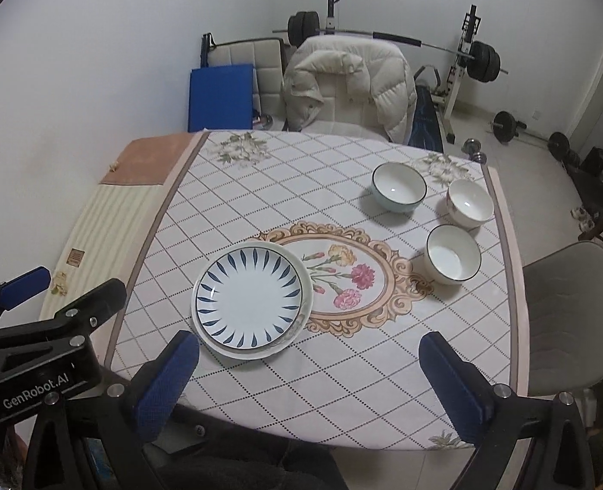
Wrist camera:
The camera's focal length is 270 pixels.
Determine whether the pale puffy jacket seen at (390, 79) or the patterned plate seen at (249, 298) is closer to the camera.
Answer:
The closer one is the patterned plate.
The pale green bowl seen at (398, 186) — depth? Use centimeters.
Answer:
52.0 centimeters.
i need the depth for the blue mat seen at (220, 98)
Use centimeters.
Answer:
Close to 98.9 centimeters.
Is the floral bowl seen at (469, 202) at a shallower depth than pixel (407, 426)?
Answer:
nope
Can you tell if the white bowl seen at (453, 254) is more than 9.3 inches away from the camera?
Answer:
yep
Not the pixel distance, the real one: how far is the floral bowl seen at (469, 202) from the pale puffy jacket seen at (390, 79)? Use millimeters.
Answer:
About 669 millimeters.
